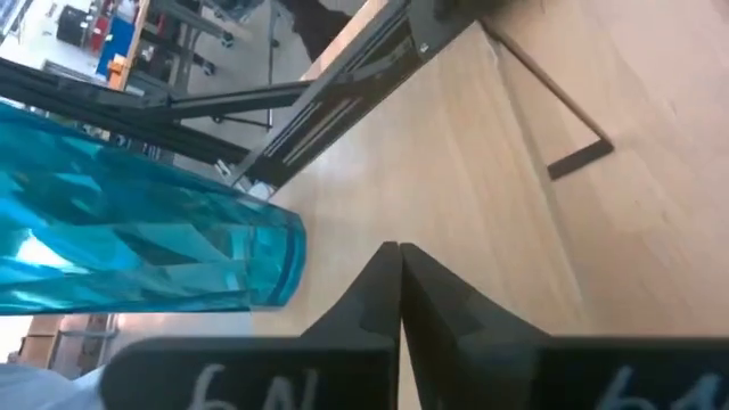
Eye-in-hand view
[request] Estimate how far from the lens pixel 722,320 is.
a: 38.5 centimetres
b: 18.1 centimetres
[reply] b
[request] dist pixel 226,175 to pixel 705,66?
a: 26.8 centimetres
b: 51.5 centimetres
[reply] b
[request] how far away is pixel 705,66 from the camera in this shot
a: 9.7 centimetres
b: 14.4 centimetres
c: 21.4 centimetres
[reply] c
